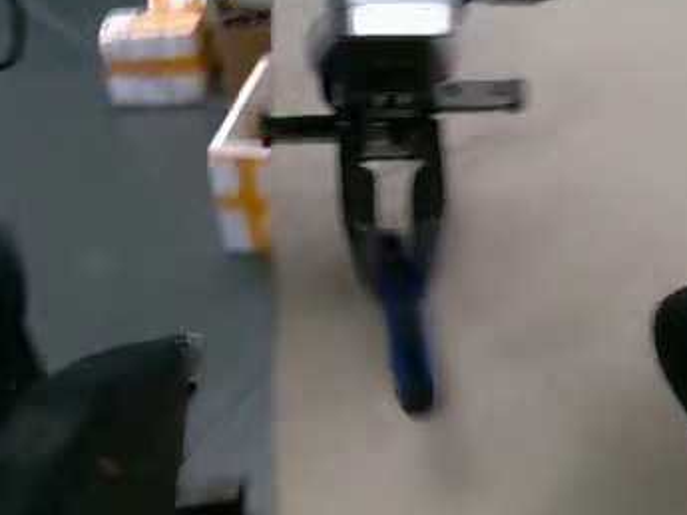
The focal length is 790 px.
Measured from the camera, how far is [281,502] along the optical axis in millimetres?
254

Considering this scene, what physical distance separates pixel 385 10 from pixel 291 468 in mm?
165

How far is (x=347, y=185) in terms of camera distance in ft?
1.02

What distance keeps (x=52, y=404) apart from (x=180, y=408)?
0.90 inches

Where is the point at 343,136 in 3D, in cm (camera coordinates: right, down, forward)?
(0.1, -4.8, 31.5)

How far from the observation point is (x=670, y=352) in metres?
0.10

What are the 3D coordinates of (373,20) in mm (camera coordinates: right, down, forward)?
(11, -85, 286)

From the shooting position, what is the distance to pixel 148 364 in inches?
3.49

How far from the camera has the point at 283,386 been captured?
0.30 meters

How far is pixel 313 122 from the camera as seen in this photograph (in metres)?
0.34

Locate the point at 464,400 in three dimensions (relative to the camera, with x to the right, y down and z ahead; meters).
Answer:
(0.044, 0.052, 0.280)

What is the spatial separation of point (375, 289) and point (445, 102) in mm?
85

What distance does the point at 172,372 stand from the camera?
0.09 m

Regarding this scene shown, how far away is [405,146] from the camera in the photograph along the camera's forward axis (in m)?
0.31

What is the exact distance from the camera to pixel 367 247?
1.009 feet

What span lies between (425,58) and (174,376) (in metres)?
0.22
